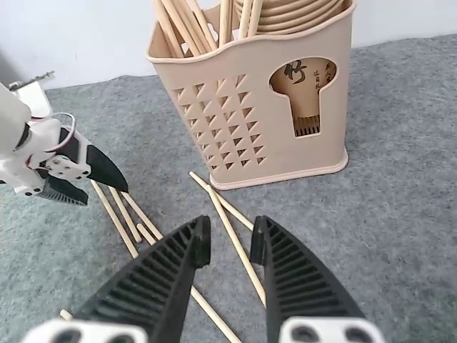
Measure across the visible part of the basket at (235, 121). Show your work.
Physical size ≈ 13.2 cm
Opposite edges: (177, 109), (347, 87)
Size in the image = √((347 - 177)² + (109 - 87)²) = 171 px
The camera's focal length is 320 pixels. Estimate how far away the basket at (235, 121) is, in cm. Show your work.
Depth = focal length × physical size / size in the image = 320 × 13.2 / 171 = 24.7 cm
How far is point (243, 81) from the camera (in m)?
0.234
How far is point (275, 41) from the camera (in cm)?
20.9
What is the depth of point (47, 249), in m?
0.345
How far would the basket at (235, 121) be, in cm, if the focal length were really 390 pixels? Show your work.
Depth = focal length × physical size / size in the image = 390 × 13.2 / 171 = 30.1 cm
